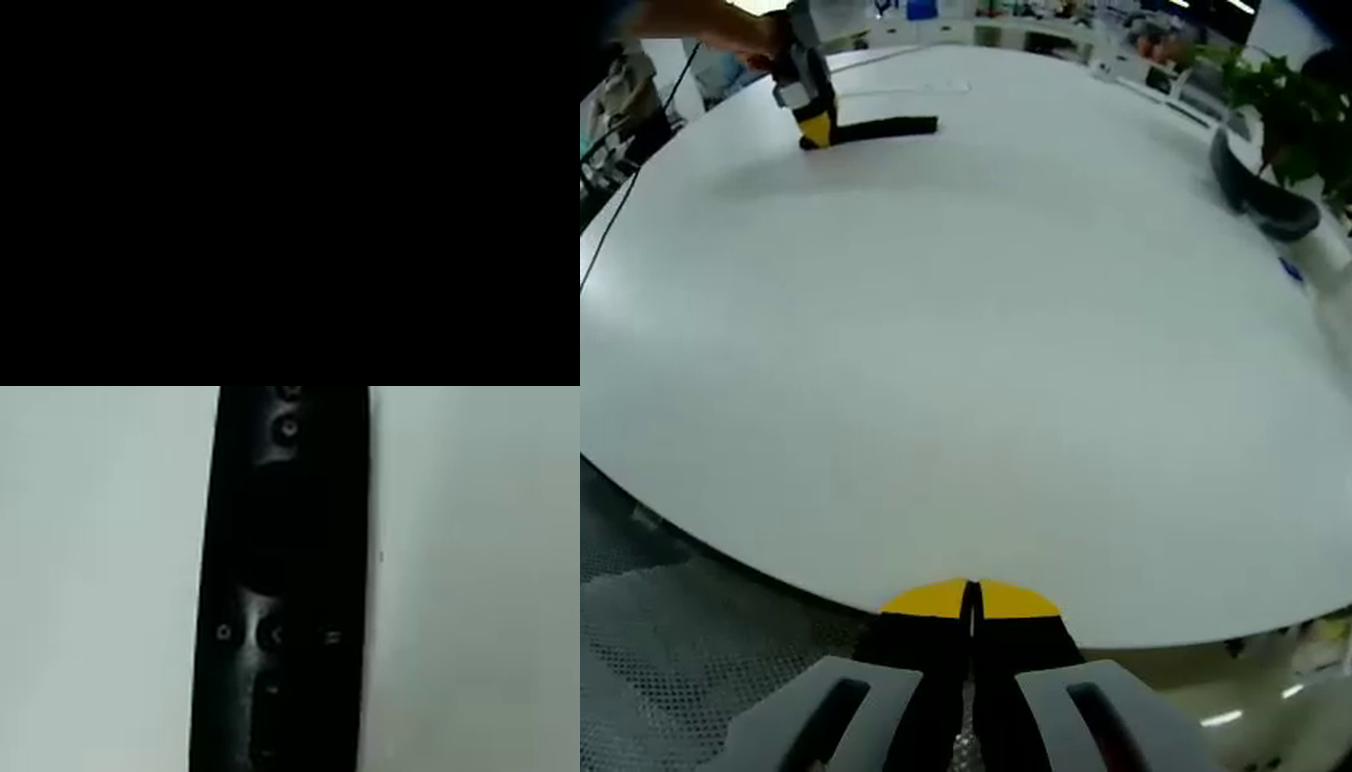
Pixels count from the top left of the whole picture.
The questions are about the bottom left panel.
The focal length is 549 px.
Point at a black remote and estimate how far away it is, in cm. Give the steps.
Location: (280, 651)
Opposite edges: (196, 662), (361, 678)
Apparent size = sqrt((361 - 196)**2 + (678 - 662)**2) = 166 px
Real size ~ 3.4 cm
Depth = focal length * real size / apparent size = 549 * 3.4 / 166 = 11.2 cm
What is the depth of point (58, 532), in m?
0.143
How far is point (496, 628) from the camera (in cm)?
13.4
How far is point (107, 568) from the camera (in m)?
0.141
